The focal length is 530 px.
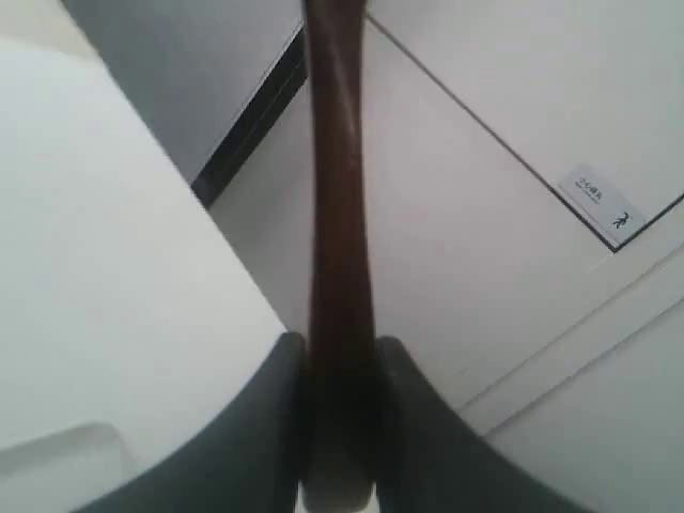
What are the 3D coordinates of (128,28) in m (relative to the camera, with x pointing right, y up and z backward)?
(-0.564, 0.547, -1.416)

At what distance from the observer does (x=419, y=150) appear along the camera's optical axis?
3.460 feet

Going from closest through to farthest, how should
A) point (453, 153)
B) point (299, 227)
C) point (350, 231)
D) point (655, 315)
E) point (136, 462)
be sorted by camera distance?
point (350, 231) → point (136, 462) → point (655, 315) → point (453, 153) → point (299, 227)

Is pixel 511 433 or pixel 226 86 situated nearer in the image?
pixel 511 433

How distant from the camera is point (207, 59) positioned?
1270 mm

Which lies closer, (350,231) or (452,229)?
(350,231)

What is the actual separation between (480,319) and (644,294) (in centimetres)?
27.7

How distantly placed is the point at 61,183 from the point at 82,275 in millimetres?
163

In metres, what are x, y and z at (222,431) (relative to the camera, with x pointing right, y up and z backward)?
(-0.017, -0.028, -0.076)

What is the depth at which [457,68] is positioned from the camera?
40.22 inches

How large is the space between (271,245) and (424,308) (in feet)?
1.299

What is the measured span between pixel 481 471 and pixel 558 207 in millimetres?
951

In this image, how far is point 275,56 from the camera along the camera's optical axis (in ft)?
3.840

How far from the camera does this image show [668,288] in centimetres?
86.7

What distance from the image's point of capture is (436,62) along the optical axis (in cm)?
104.1

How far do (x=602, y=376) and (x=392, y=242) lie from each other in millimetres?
448

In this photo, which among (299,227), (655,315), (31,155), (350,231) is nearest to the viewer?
(350,231)

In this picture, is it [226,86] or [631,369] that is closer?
[631,369]

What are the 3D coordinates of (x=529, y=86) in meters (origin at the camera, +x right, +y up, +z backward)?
(0.342, 0.268, -0.962)

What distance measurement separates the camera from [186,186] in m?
0.901

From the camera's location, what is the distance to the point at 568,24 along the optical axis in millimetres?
927

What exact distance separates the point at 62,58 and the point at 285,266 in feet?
1.978

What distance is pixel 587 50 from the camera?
91.5 centimetres
